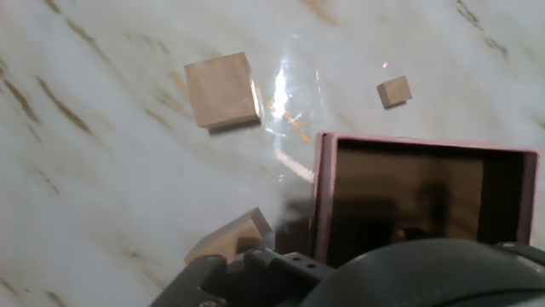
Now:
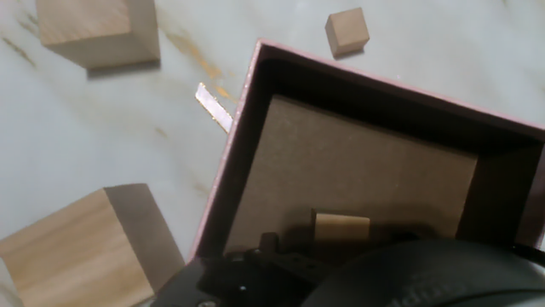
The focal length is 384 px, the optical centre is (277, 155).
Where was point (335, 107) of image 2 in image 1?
[388, 146]
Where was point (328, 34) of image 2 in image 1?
[380, 94]
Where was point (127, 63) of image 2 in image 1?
[238, 123]
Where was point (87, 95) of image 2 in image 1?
[210, 148]
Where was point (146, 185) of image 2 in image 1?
[257, 208]
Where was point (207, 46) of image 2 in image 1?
[292, 106]
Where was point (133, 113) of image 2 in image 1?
[244, 158]
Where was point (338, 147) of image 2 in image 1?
[392, 173]
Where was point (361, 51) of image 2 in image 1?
[405, 103]
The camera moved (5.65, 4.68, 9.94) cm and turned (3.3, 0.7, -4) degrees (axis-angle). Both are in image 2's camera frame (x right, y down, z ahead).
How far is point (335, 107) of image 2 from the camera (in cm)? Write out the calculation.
Same point in image 1: (388, 146)
Lens distortion: small
With the camera's turn undone = (388, 146) rotated by (-3.3, -0.7, 4) degrees = (383, 176)
Parallax in y = 176 - 107 = 69 px
Pixels from centre = 176 - 155 = 21 px
Depth = (focal length * move down - pixels from centre * move ahead) / parallax = (384 * 4.68 - 21 * 9.94) / 69 = (1797.12 - 208.74) / 69 = 1588.38 / 69 = 23.0 cm
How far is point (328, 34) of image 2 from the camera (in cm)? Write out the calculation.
Same point in image 1: (380, 94)
Lens distortion: small
With the camera's turn undone = (380, 94) rotated by (-3.3, -0.7, 4) degrees = (377, 124)
Parallax in y = 124 - 34 = 90 px
Pixels from centre = 124 - 155 = -31 px
Depth = (focal length * move down - pixels from centre * move ahead) / parallax = (384 * 4.68 - (-31) * 9.94) / 90 = (1797.12 - (-308.14)) / 90 = 2105.26 / 90 = 23.4 cm
